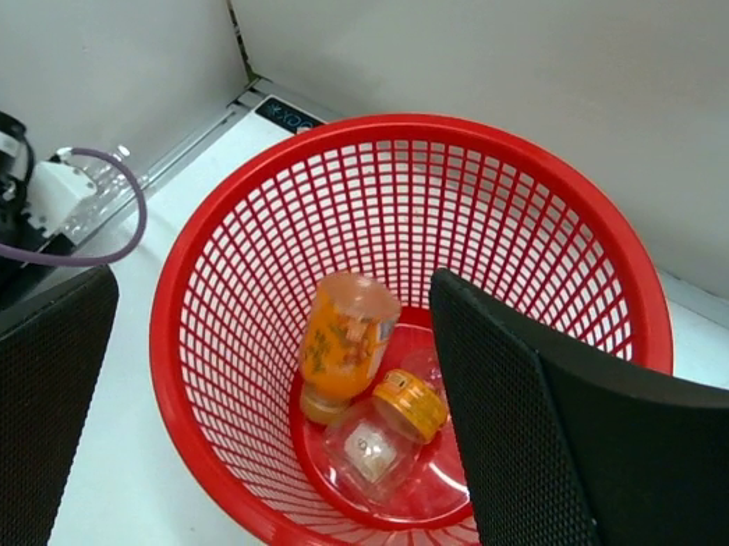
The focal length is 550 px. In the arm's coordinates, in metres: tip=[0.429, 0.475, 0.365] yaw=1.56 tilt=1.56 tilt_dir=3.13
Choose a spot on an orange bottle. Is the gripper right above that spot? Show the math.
Orange bottle: at (354, 315)
Where the gripper would land: (367, 514)
Offset right in the image ≈ 0.008 m, after correcting for the viewing angle (in raw pixels, the point is left of the landing spot)
Offset up in the image ≈ 0.103 m
Image right, in the arm's axes = (cos(yaw), sin(yaw)) = (cos(1.56), sin(1.56)) = (0.011, 1.000)
Image up, in the arm's axes = (-sin(yaw), cos(yaw)) = (-1.000, 0.011)
Move = offset right × image right + offset up × image up = 0.008 × (0.011, 1.000) + 0.103 × (-1.000, 0.011) = (-0.103, 0.009) m
Goal = tip + move = (0.429, 0.475) + (-0.103, 0.009) = (0.326, 0.484) m
Distance to move = √((-0.103)² + 0.009²) = 0.103 m
Lined up (within 0.02 m)? 0.103 ≥ 0.02, so no
